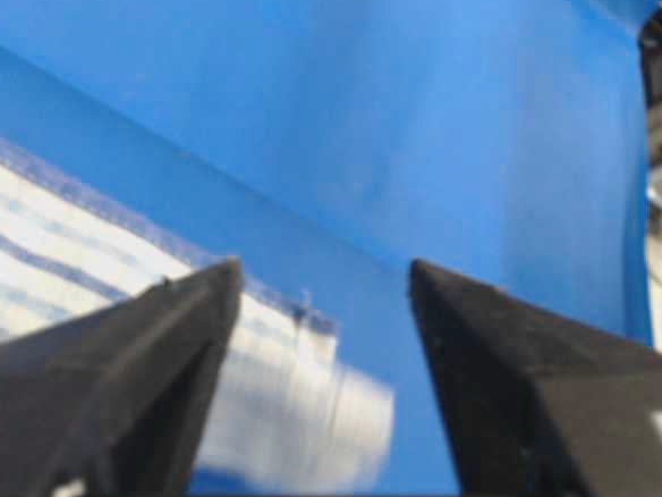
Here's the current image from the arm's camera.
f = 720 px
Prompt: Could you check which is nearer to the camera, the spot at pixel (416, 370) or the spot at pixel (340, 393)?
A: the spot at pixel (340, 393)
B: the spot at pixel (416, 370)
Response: A

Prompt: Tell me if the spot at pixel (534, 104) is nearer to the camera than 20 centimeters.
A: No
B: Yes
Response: A

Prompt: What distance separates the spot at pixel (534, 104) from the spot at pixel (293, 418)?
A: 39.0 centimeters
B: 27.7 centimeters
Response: B

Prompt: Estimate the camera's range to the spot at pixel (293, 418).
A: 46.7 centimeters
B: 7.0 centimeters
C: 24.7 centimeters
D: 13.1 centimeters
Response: C

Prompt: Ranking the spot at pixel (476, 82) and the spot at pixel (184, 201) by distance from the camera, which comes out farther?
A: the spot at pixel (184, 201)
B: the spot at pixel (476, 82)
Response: B

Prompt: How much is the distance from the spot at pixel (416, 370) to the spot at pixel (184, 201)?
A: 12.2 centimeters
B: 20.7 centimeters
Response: A

